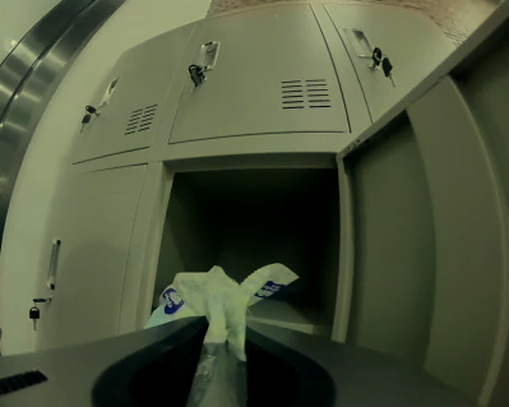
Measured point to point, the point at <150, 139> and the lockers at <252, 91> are 0.186 m apart.
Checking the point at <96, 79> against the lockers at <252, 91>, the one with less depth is the lockers at <252, 91>.
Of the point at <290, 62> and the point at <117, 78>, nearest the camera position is the point at <290, 62>.
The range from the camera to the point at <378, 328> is 0.137 m.
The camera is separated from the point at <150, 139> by 0.294 m.
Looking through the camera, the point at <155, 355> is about 0.053 m away.
